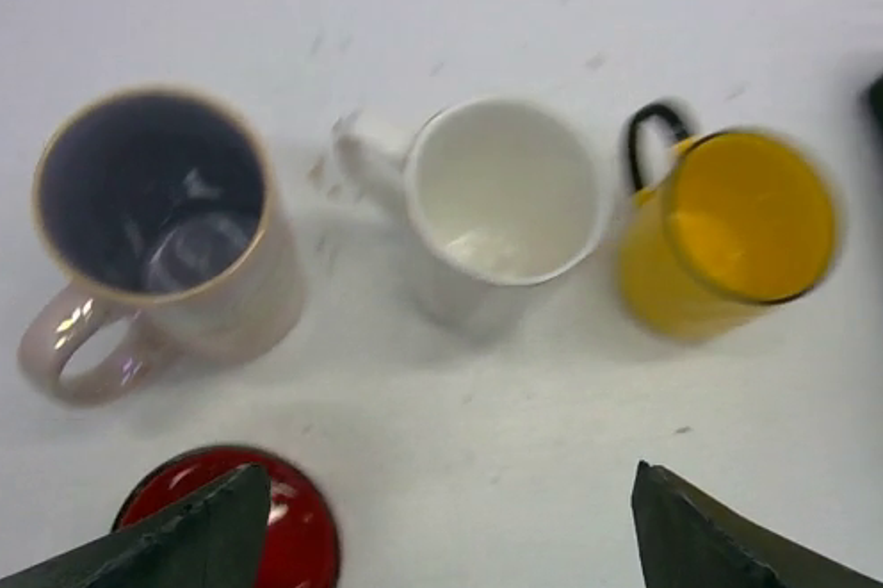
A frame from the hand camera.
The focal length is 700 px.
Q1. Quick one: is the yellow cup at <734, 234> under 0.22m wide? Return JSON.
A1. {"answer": true}

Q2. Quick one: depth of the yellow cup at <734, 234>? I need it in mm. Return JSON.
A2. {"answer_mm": 388}

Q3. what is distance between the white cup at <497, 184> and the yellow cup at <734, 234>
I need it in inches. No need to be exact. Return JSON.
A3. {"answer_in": 6}

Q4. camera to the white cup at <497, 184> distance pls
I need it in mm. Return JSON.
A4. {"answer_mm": 317}

